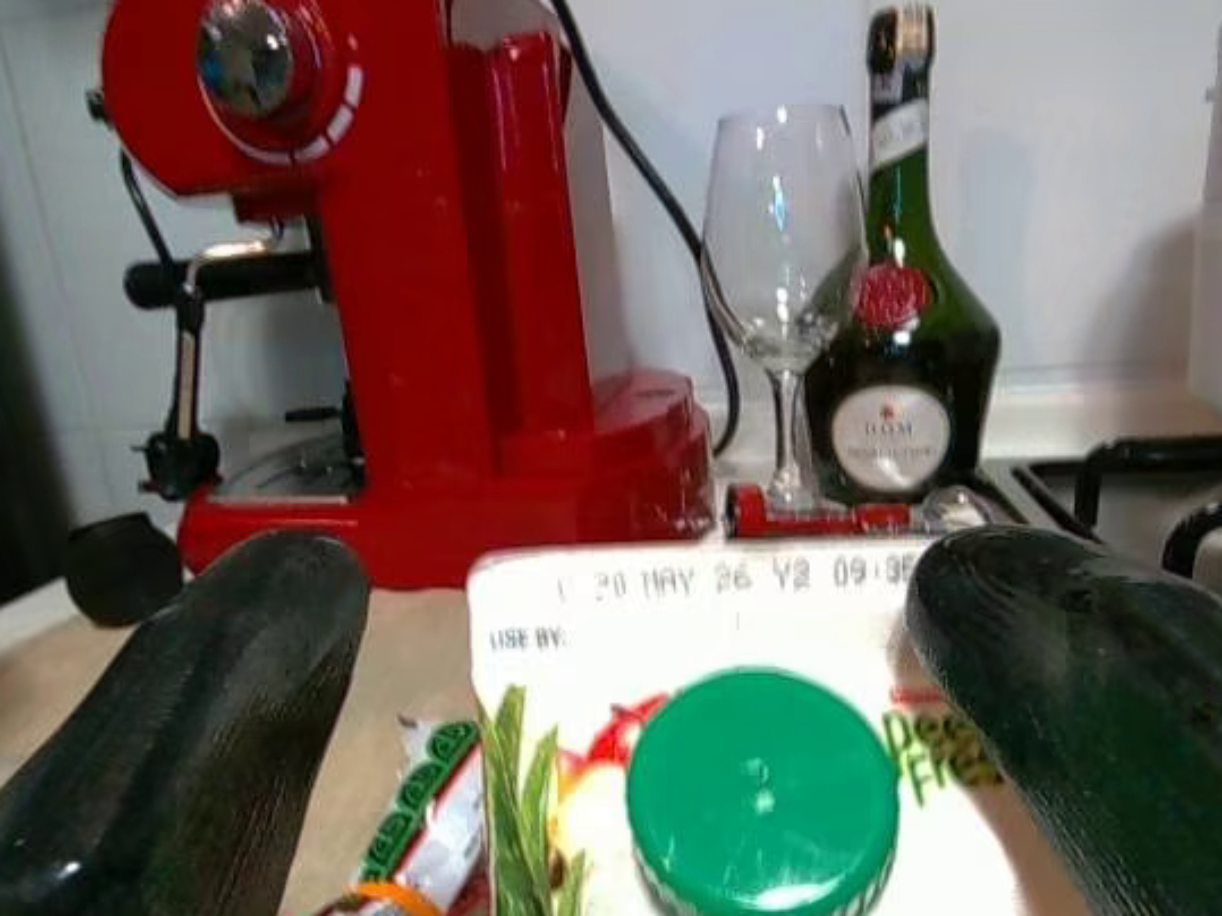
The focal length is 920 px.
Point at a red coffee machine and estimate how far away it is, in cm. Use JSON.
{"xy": [397, 107], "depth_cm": 36.7}
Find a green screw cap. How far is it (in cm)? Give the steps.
Pixel: (760, 785)
Edge pixels: (629, 813), (896, 813)
Apparent size = 896 − 629 = 267 px
Actual size ≈ 2.6 cm
Depth = focal length × actual size / apparent size = 920 × 2.6 / 267 = 9.0 cm
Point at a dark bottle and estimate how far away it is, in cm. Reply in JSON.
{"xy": [901, 384], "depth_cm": 42.7}
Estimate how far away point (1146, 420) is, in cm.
48.9
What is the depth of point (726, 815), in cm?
9.1
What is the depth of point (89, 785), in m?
0.058
